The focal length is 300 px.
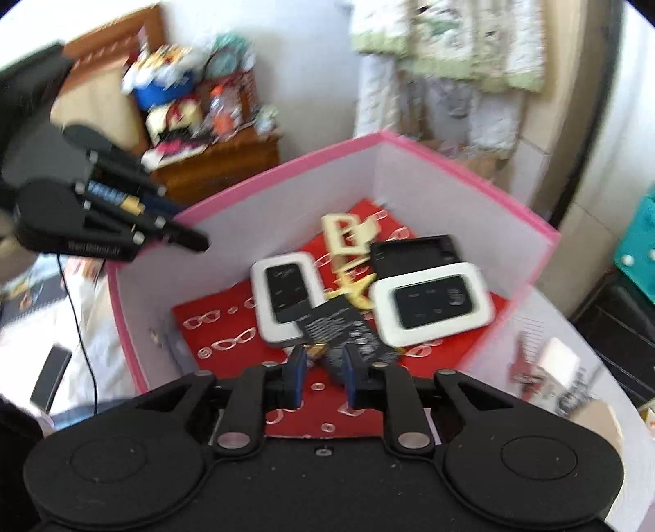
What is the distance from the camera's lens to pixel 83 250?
0.13 metres

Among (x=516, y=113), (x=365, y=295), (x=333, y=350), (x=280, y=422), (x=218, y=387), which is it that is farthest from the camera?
(x=516, y=113)

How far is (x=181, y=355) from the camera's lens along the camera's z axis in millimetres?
250

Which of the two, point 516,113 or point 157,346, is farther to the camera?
point 516,113

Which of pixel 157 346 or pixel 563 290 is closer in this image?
pixel 157 346

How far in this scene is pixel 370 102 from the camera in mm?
700

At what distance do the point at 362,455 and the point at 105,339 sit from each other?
0.68 metres

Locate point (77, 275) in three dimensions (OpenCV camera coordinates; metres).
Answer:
(-0.606, -0.019, 0.577)

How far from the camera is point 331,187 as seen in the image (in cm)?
30.1

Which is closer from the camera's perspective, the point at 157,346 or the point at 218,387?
the point at 218,387

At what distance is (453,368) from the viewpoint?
0.21 m

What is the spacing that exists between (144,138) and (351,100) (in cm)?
91.5

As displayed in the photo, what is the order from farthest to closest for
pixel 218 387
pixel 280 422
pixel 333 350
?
1. pixel 333 350
2. pixel 280 422
3. pixel 218 387

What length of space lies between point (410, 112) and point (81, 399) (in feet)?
4.95

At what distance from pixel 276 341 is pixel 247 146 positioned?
81.8cm

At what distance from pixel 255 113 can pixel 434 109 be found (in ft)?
2.45

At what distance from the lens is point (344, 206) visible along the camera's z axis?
33.3cm

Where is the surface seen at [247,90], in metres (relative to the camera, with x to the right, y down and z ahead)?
(-0.261, -0.674, 0.892)

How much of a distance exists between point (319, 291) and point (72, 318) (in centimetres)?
67.3

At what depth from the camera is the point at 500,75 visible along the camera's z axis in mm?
598

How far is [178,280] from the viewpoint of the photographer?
248mm

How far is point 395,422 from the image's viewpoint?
61 mm

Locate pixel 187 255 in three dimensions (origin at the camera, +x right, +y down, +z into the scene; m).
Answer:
(-0.114, -0.023, 0.239)
